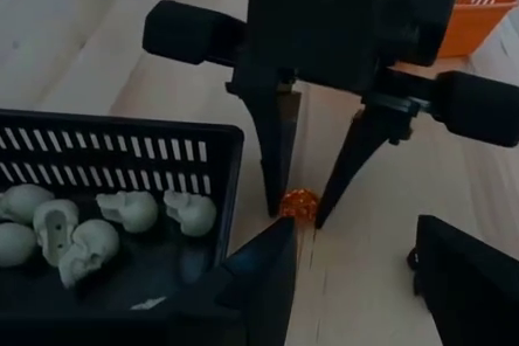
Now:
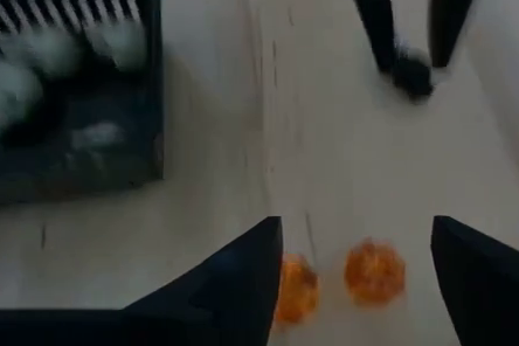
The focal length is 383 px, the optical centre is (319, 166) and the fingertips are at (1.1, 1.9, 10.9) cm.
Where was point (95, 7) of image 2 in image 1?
[178, 182]
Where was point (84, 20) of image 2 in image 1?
[167, 189]
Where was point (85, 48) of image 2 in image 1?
[161, 209]
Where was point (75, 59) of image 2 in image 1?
[152, 219]
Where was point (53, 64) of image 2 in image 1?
[133, 224]
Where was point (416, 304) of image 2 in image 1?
out of view
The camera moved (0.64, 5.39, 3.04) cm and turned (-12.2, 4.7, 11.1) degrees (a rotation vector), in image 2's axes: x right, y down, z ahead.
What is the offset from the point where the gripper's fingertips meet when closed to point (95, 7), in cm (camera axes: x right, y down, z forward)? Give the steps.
Match in image 1: (178, 182)
Lens distortion: small
Without the rotation = (178, 182) rotated by (12.2, -4.7, -11.1) degrees = (138, 131)
Parallax in y = 131 − 7 = 124 px
Pixels from centre = 131 − 166 = -35 px
Depth = (focal length × move down − pixels from centre × move ahead) / parallax = (383 × 5.39 − (-35) × 3.04) / 124 = (2064.37 − (-106.4)) / 124 = 2170.77 / 124 = 17.5 cm
Right of the camera ≈ -10.4 cm
Down from the camera ≈ -7.4 cm
Offset = (right, down, depth) − fingertips = (-10.4, -7.4, 17.5) − (1.1, 1.9, 10.9) = (-11.5, -9.3, 6.6) cm
Between the fingers? no
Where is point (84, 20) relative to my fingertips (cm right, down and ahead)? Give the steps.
Match in image 1: (167, 189)
Lens distortion: small
Without the rotation = (167, 189) rotated by (12.2, -4.7, -11.1) degrees = (129, 140)
Parallax in y = 140 − 20 = 120 px
Pixels from centre = 140 − 166 = -26 px
Depth = (focal length × move down − pixels from centre × move ahead) / parallax = (383 × 5.39 − (-26) × 3.04) / 120 = (2064.37 − (-79.04)) / 120 = 2143.41 / 120 = 17.9 cm
Right of the camera ≈ -11.2 cm
Down from the camera ≈ -6.9 cm
Offset = (right, down, depth) − fingertips = (-11.2, -6.9, 17.9) − (1.1, 1.9, 10.9) = (-12.3, -8.8, 7.0) cm
Between the fingers? no
